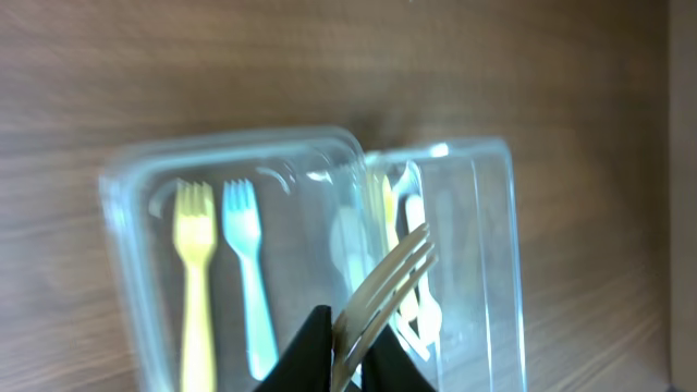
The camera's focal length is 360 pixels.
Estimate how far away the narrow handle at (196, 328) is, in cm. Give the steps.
True span ≈ 1.9 cm
Edges: (183, 328), (210, 328)
Span in the image = 210 − 183 = 27 px
Distance from the camera = focal length × true span / span in the image = 360 × 1.9 / 27 = 25.3 cm
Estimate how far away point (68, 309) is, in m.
0.224
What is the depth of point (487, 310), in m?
0.419
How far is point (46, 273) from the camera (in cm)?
21.8
